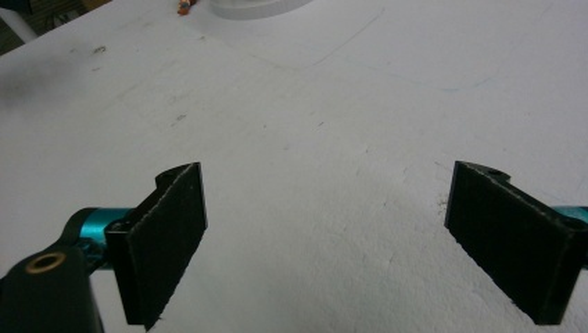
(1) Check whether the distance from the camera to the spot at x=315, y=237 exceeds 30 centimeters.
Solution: No
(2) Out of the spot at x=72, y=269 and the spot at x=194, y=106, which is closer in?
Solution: Comparing how far the spot at x=72, y=269 and the spot at x=194, y=106 are from the camera, the nearer is the spot at x=72, y=269.
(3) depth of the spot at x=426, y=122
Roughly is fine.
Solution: In camera coordinates, the spot at x=426, y=122 has a depth of 21 centimeters.
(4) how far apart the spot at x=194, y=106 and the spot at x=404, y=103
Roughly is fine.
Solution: A string stretched from the spot at x=194, y=106 to the spot at x=404, y=103 would measure 18 centimeters.
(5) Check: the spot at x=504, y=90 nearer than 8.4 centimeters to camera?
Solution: No
